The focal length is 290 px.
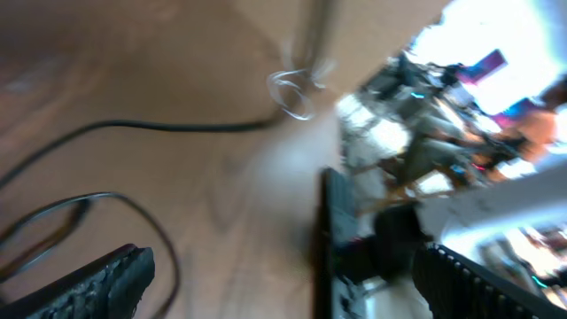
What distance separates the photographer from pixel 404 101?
7.896ft

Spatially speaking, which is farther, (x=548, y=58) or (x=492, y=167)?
(x=548, y=58)

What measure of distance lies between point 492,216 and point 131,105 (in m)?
0.44

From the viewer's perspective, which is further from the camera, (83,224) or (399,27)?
(399,27)

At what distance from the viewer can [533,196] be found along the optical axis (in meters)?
0.29

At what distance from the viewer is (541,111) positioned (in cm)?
232.9

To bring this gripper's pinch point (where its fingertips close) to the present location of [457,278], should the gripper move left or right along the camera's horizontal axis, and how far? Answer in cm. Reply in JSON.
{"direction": "right", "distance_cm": 4.8}

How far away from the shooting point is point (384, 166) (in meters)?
2.26

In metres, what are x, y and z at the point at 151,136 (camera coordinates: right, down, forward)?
(-0.169, -0.030, 0.361)

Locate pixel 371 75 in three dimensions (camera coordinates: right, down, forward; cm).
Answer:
(24.3, -23.7, 81.1)

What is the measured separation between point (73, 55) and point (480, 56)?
9.582 ft

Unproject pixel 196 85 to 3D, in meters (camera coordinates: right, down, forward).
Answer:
(-0.145, -0.121, 0.466)

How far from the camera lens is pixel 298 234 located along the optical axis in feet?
1.47

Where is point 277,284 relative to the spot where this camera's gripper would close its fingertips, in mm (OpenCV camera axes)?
(-9, 129, 278)

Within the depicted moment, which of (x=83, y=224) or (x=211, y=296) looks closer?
(x=83, y=224)

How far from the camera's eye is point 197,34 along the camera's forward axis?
544 mm

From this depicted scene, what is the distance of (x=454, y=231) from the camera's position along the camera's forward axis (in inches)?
12.52

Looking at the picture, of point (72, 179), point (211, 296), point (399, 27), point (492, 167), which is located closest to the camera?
point (72, 179)

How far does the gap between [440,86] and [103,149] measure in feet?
7.53

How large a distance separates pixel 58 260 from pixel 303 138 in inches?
17.84

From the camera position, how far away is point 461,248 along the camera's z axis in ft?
1.06

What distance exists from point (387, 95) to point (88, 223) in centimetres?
297.6

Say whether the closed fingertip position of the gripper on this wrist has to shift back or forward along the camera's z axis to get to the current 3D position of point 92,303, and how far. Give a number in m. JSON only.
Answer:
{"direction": "back", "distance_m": 0.024}

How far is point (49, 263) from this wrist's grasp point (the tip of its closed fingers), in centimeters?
24.2

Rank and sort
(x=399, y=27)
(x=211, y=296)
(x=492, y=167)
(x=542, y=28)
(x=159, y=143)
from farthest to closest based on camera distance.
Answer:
(x=542, y=28) → (x=492, y=167) → (x=399, y=27) → (x=159, y=143) → (x=211, y=296)

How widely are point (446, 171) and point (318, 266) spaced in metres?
1.56

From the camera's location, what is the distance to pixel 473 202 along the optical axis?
0.32m
